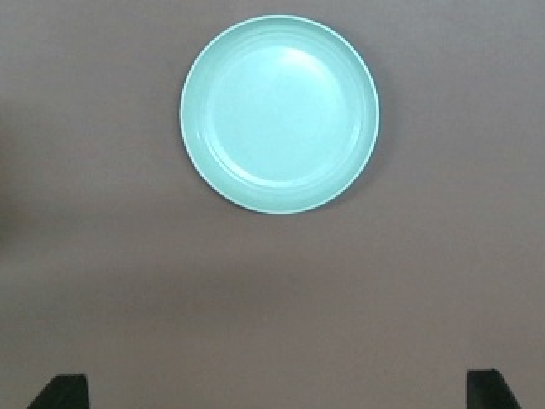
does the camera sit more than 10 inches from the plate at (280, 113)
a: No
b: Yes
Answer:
b
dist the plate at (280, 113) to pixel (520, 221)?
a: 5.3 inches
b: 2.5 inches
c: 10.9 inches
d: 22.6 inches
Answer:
c
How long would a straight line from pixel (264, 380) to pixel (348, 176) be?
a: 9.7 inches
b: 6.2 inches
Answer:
a
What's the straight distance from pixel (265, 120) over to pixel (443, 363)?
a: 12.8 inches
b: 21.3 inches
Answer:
a
